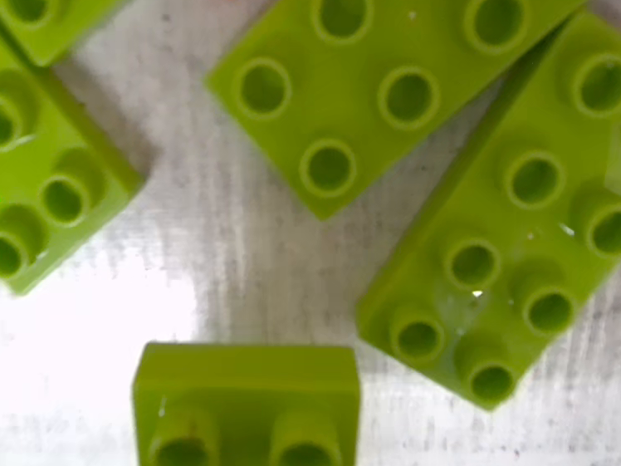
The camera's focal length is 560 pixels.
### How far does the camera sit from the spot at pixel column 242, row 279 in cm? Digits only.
11.4

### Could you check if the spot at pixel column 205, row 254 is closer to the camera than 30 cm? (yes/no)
yes

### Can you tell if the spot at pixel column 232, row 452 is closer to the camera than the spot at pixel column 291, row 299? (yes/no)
yes

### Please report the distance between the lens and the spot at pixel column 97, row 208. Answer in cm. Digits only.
9.5

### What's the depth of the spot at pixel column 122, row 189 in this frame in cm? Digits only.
9.5

